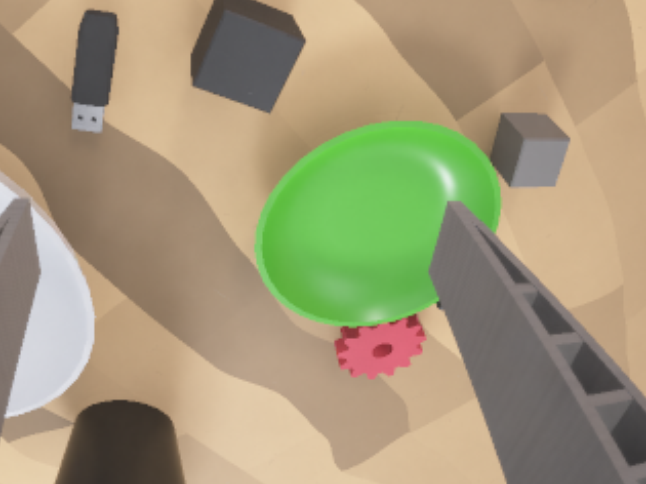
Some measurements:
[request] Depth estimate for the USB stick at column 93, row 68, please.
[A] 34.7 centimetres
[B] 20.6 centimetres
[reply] [B] 20.6 centimetres
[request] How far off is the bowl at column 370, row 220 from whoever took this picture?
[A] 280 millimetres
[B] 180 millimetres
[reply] [A] 280 millimetres
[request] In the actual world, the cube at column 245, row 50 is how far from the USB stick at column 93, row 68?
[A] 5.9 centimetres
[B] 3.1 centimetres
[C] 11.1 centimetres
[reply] [A] 5.9 centimetres
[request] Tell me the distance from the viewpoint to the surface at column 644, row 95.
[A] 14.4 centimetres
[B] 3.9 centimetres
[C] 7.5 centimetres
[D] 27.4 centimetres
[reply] [D] 27.4 centimetres
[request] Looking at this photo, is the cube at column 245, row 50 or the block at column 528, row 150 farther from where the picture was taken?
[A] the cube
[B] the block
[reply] [B] the block
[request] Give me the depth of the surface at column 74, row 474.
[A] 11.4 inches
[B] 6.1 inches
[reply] [A] 11.4 inches
